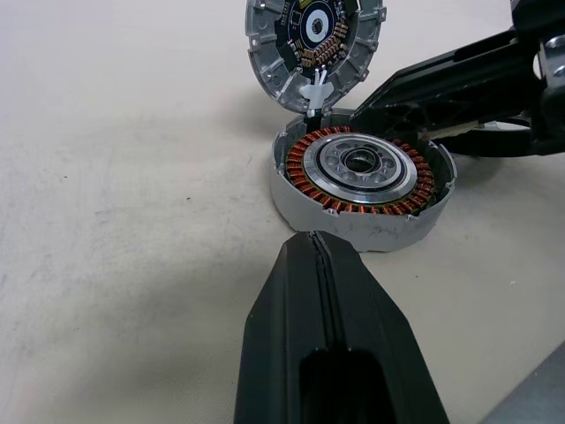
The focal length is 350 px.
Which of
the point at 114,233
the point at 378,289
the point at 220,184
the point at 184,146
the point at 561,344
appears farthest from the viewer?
the point at 184,146

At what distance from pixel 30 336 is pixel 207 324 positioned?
2.70 inches

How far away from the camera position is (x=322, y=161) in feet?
0.599

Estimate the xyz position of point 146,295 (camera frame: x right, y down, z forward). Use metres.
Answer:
(-0.057, 0.036, 0.149)

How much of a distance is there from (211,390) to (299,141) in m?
0.133

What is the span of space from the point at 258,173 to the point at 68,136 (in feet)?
0.434

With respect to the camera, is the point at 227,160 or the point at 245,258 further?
the point at 227,160

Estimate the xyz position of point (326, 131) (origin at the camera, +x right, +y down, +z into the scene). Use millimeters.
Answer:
(27, -48, 208)

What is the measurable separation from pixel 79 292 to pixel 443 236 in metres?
0.175

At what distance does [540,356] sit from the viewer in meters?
0.137

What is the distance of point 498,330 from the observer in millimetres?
143

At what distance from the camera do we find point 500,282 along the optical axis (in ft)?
0.523

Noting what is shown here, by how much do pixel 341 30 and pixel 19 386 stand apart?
0.223 m

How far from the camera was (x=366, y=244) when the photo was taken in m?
0.163

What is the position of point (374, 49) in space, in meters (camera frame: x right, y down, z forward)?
(0.058, -0.099, 0.211)

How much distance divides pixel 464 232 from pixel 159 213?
161 mm

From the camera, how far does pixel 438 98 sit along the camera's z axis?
138 mm

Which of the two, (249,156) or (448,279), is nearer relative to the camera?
(448,279)

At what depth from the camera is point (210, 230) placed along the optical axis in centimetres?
17.7

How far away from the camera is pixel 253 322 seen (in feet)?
0.231

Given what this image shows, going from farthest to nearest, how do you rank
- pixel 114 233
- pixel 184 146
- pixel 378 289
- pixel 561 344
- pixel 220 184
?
1. pixel 184 146
2. pixel 220 184
3. pixel 114 233
4. pixel 561 344
5. pixel 378 289

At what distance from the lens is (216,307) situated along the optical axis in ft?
0.478

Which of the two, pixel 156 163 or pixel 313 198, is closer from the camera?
pixel 313 198
